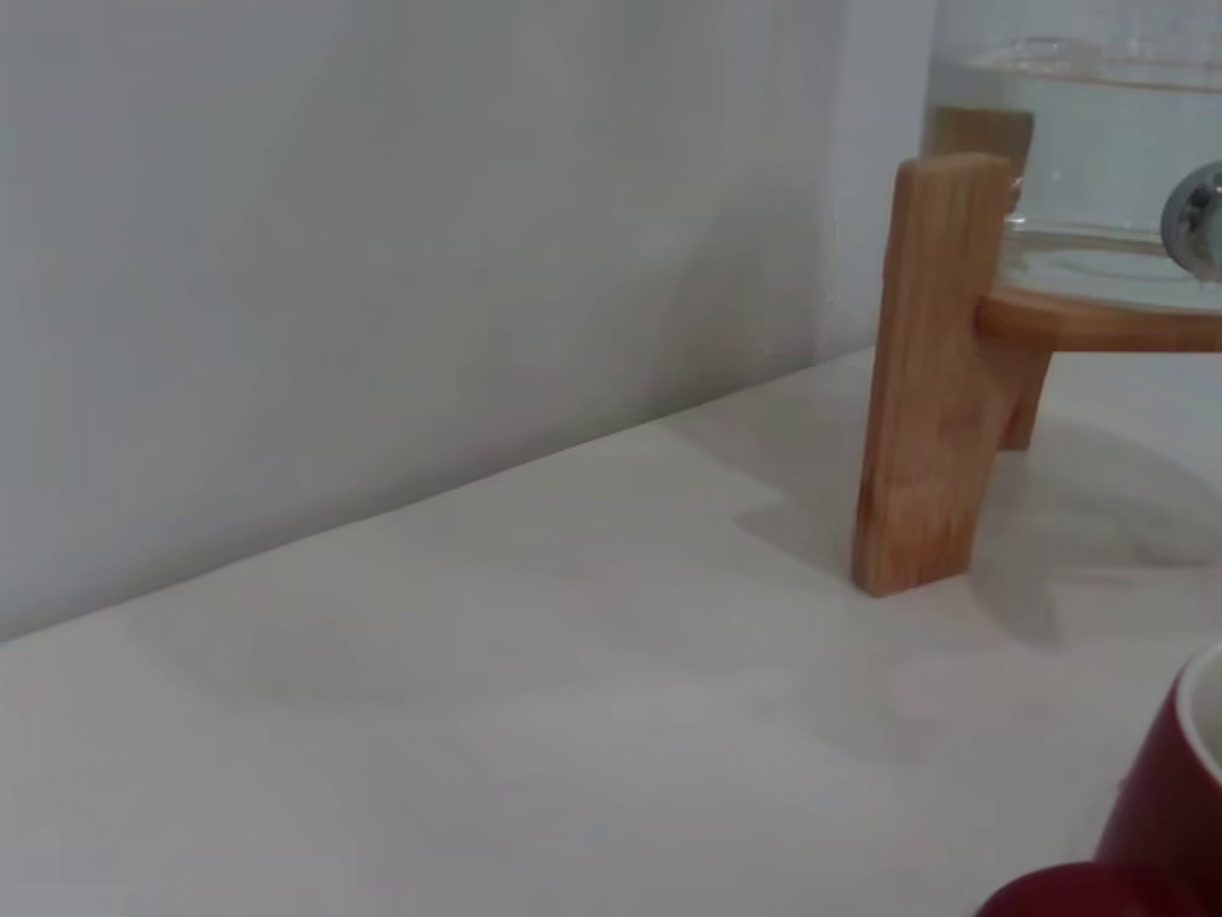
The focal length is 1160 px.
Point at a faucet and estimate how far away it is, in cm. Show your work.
Position in the image: (1200, 216)
Edge pixels: (1190, 172), (1190, 272)
Size in pixels = 272 - 172 = 100 px
Actual size ≈ 2.7 cm
Depth = focal length × actual size / size in pixels = 1160 × 2.7 / 100 = 31.3 cm
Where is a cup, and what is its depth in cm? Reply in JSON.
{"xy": [1167, 820], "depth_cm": 19.2}
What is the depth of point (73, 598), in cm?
38.6
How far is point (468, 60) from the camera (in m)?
0.407
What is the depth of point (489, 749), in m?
0.317
